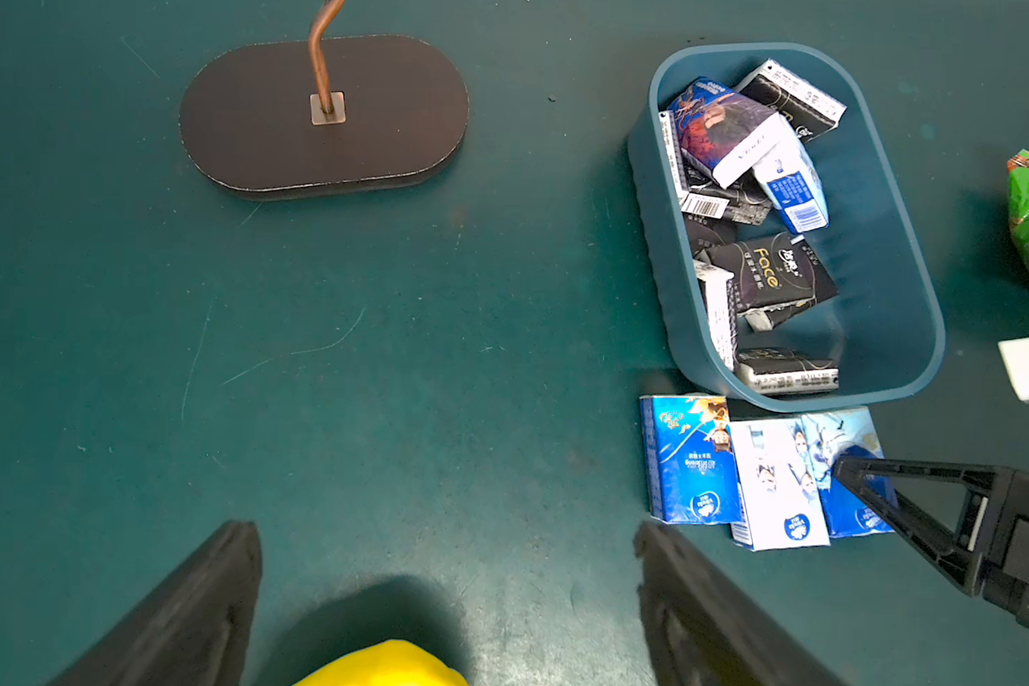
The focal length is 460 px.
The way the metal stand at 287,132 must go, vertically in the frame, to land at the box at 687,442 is down.
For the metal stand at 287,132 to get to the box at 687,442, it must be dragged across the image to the right.
